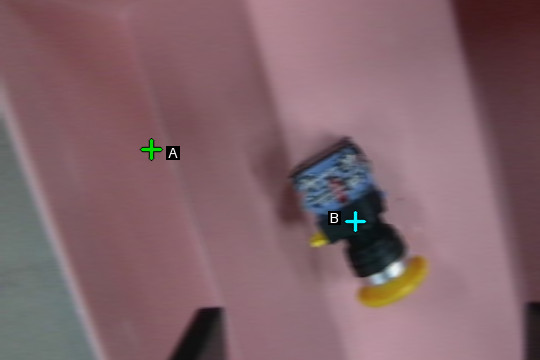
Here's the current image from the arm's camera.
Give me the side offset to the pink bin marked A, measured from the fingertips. Left 10.1 cm
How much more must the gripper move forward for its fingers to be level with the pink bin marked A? 8.1 cm
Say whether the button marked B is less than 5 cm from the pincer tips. No
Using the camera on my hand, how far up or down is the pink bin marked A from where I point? Up 4.4 cm
